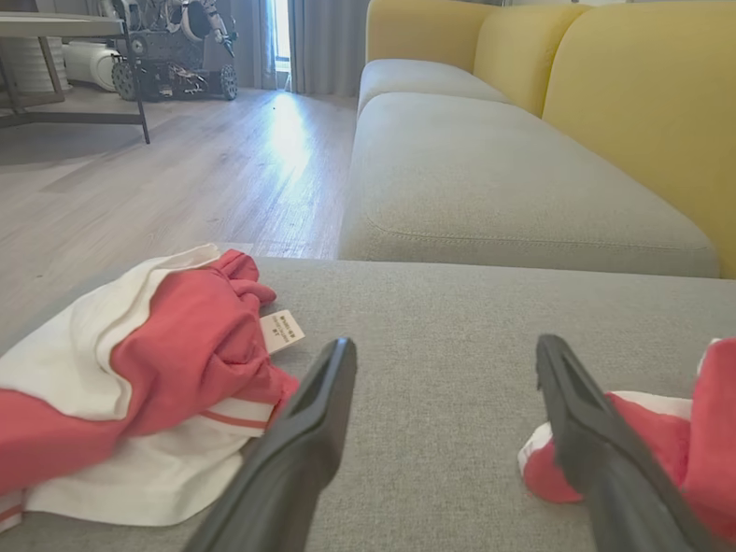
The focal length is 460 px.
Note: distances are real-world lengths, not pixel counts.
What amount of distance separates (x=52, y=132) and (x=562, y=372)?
2639 millimetres

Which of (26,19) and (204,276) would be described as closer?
(204,276)

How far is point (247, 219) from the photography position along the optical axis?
148.2 centimetres

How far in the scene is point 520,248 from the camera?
23.53 inches

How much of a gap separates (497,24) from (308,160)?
1137 mm

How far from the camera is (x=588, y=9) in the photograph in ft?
4.559

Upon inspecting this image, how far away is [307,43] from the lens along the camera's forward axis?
11.610ft

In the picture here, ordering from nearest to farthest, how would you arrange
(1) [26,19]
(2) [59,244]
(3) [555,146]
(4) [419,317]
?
(4) [419,317] < (3) [555,146] < (2) [59,244] < (1) [26,19]

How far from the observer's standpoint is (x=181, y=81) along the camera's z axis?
3.052 meters

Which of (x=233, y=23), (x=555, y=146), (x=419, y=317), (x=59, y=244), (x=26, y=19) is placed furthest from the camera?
(x=233, y=23)

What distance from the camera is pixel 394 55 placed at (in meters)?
2.745

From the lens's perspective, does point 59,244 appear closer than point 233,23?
Yes

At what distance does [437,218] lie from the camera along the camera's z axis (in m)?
0.618

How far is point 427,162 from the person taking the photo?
78.5 cm

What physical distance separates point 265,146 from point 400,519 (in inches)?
86.81

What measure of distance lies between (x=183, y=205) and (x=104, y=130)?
3.513 ft

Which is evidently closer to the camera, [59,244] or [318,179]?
[59,244]

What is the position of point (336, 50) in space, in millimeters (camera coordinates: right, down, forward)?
(-214, -1654, 3552)

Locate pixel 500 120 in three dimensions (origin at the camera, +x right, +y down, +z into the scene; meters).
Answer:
(0.341, -0.403, 1.169)

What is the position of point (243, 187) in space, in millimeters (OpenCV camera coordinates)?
(-433, -312, 1740)

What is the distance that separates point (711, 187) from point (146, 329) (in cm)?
83.7

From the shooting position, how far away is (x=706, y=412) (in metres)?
0.185

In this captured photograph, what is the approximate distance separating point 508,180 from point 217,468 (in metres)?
0.623
